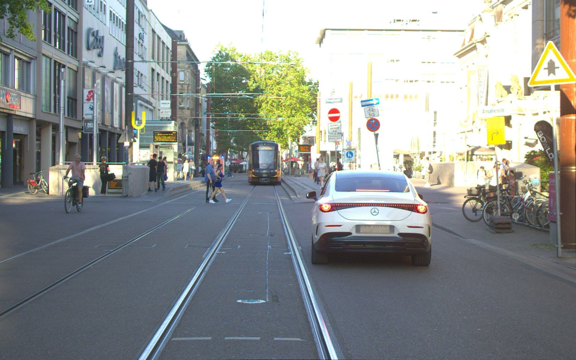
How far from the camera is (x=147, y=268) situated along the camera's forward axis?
15.0 m

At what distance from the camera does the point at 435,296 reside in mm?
12225

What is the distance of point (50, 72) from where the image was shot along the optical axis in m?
59.8

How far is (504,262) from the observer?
17.0 m

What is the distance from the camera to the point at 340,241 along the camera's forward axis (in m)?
14.7

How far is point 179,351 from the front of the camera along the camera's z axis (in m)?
8.54

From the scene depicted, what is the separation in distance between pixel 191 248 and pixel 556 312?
29.5 ft

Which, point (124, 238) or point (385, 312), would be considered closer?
point (385, 312)

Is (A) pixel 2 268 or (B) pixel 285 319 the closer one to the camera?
(B) pixel 285 319

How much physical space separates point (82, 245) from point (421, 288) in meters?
8.40

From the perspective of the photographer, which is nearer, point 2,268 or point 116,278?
point 116,278

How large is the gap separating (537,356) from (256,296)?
4.32m

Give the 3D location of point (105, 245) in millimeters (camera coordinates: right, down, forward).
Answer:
(-3383, 1290, 19210)

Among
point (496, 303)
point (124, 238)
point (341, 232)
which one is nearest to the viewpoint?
point (496, 303)

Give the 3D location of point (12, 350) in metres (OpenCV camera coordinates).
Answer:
(-2.27, 1.43, 8.50)

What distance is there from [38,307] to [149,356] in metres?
3.18

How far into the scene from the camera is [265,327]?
974 cm

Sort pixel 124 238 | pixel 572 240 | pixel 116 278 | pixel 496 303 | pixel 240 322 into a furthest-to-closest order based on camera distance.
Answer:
pixel 124 238 → pixel 572 240 → pixel 116 278 → pixel 496 303 → pixel 240 322

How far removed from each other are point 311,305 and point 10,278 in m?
4.58

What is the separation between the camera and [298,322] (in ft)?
33.0

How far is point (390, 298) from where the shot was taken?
1204cm

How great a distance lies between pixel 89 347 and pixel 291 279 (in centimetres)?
577

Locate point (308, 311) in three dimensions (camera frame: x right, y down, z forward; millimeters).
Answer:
(235, 1430, 10966)
